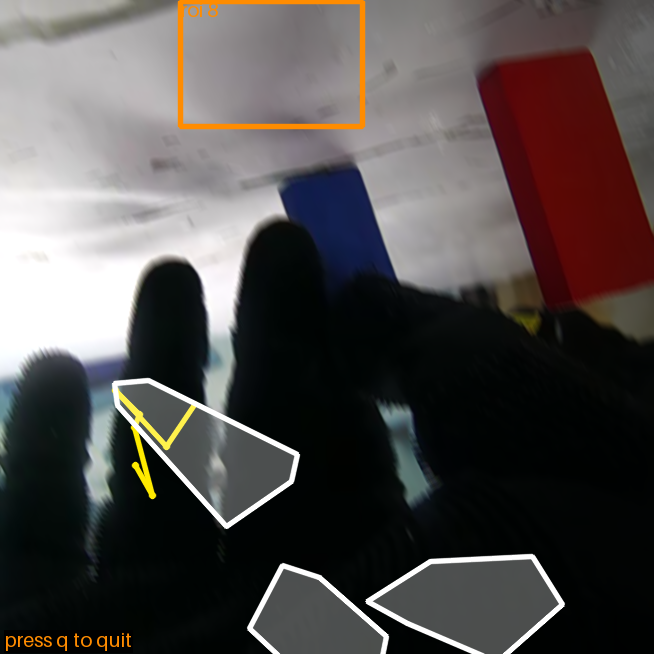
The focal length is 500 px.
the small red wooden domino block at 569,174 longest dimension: 1.7 inches
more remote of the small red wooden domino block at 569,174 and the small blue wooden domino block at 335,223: the small blue wooden domino block
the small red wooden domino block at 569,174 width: 0.8 inches
